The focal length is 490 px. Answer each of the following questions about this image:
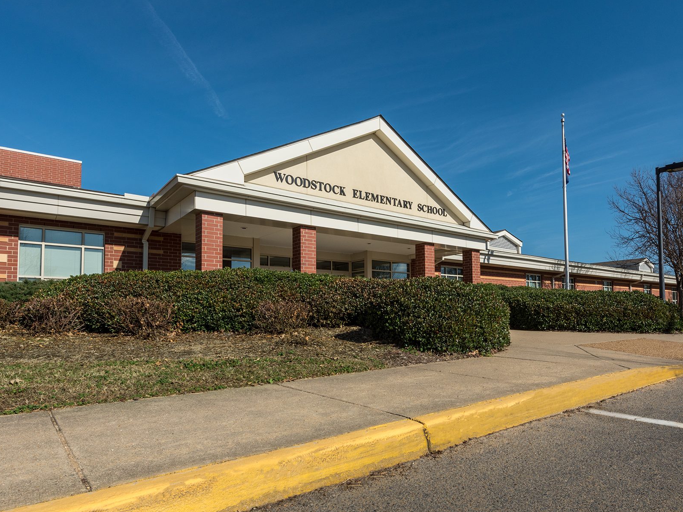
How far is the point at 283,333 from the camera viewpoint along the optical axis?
31.9 feet

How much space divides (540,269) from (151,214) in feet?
77.1

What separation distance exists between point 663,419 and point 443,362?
322cm

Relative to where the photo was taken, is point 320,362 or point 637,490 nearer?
point 637,490

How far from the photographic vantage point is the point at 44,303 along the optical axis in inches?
350

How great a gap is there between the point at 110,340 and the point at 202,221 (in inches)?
191

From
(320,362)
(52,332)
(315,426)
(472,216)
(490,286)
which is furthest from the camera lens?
(472,216)

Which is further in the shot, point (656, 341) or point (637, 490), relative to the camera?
point (656, 341)

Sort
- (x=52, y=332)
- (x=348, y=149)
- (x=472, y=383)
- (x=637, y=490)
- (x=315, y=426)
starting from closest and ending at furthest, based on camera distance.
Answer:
1. (x=637, y=490)
2. (x=315, y=426)
3. (x=472, y=383)
4. (x=52, y=332)
5. (x=348, y=149)

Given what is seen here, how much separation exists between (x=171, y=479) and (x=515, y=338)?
1080 centimetres

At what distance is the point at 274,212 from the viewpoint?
565 inches

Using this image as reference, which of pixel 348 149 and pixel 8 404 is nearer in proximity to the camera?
pixel 8 404

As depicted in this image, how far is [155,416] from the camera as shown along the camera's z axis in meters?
4.47

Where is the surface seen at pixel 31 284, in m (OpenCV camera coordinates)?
(-7.14, 0.66, 11.11)

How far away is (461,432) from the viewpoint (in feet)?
14.5

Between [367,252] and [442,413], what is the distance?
17.5m

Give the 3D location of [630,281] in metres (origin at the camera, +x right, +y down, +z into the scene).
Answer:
(22.61, 1.96, 38.22)

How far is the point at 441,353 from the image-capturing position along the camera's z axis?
8.50 meters

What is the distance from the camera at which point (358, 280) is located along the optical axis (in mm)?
12137

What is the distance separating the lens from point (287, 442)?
3696 millimetres

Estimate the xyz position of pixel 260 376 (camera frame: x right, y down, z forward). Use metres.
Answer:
(-1.04, 1.55, 6.23)

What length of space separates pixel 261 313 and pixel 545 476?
699cm

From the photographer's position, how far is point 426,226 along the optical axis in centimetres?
1810
